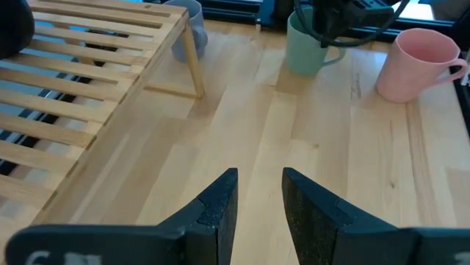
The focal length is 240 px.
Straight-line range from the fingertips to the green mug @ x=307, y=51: 37.9cm.
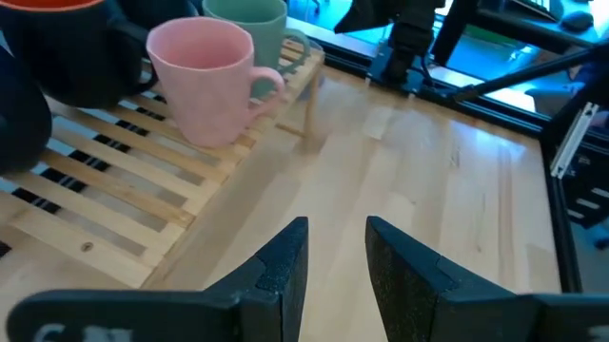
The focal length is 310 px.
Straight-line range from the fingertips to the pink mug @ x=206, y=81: 19.1cm.
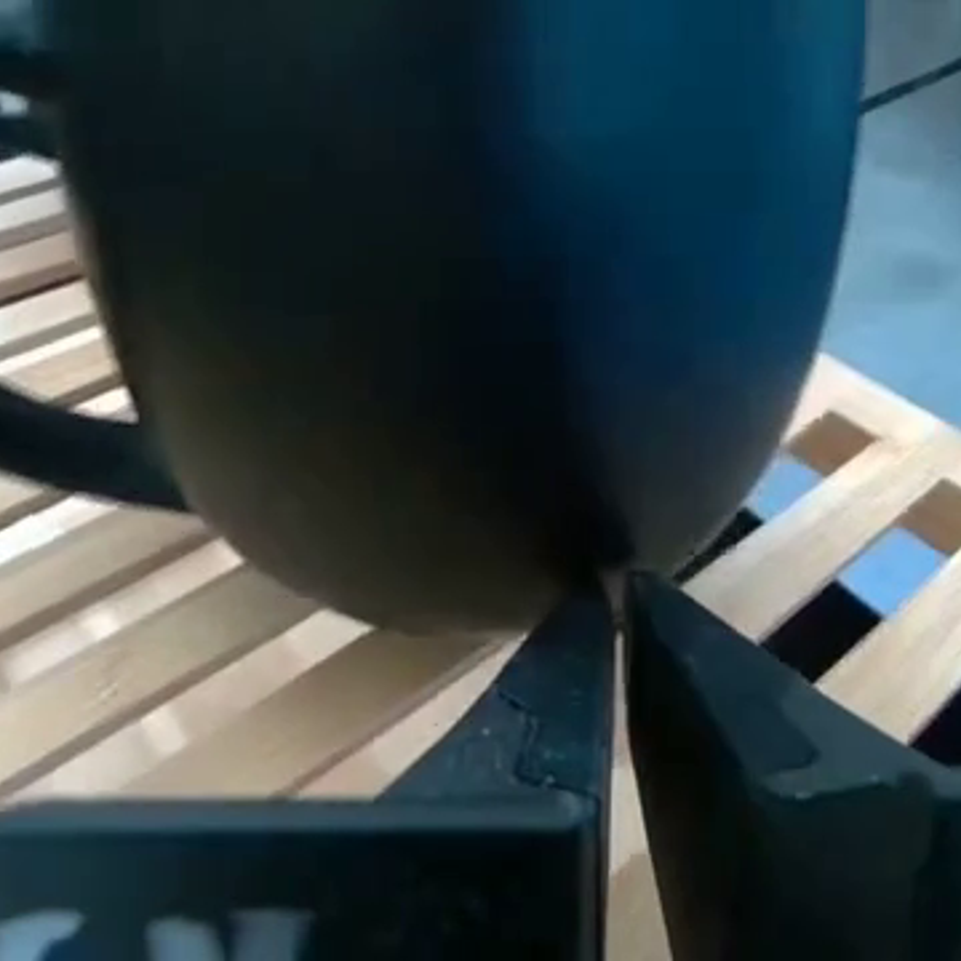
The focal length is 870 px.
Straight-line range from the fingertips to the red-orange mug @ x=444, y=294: 4.8cm.
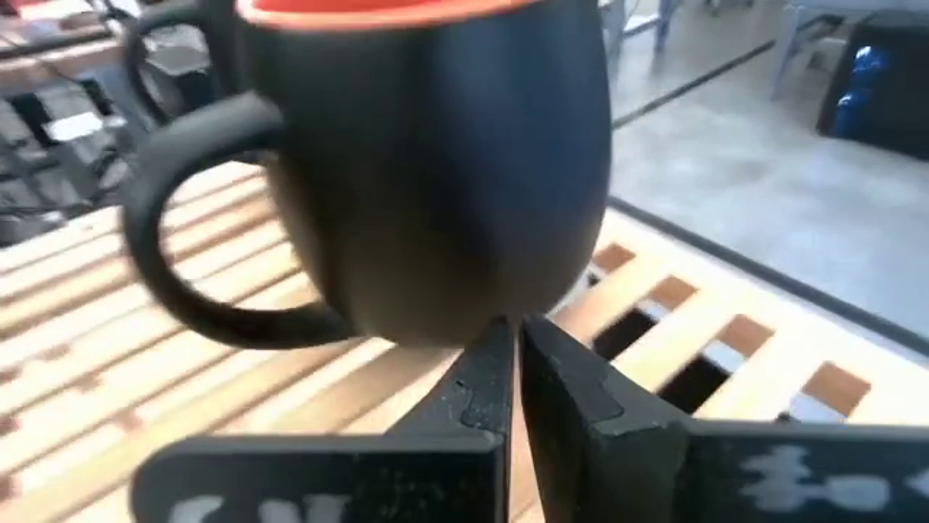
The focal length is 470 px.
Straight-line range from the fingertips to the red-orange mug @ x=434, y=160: 4.4cm.
